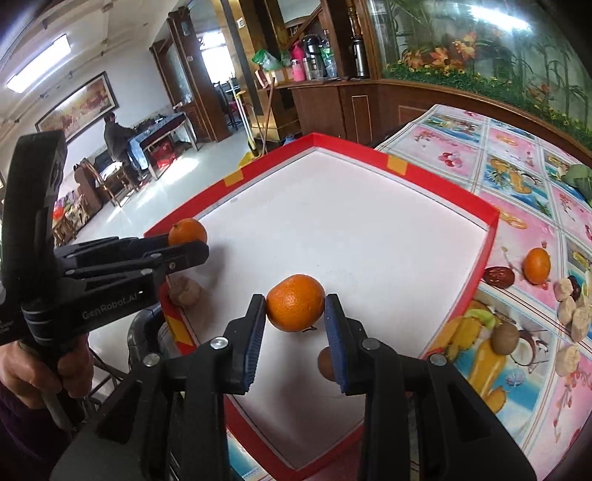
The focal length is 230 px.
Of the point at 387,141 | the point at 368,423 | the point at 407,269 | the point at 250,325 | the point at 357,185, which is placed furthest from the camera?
the point at 387,141

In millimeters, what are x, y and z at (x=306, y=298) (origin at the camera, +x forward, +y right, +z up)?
(114, 7, -28)

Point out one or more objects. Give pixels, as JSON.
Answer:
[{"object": "walnut", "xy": [505, 337]}, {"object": "dark red date", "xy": [498, 276]}]

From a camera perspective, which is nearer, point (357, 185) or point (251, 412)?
point (251, 412)

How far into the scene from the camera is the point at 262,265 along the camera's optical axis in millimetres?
190

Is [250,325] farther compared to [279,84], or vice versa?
[279,84]

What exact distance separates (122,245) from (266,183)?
0.181 meters

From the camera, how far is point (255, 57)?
52.40 inches

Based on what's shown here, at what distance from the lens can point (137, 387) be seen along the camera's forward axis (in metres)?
0.051

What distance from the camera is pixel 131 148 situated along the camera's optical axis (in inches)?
98.48

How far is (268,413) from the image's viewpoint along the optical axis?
0.367 feet

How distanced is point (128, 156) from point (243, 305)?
3704 mm

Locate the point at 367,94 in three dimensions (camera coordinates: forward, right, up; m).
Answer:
(1.124, 0.455, 0.919)

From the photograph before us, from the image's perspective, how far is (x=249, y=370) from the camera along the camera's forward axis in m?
0.072

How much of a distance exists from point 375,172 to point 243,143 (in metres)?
3.024

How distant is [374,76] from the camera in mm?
1043

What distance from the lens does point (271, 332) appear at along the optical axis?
149mm

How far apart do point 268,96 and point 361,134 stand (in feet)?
2.966
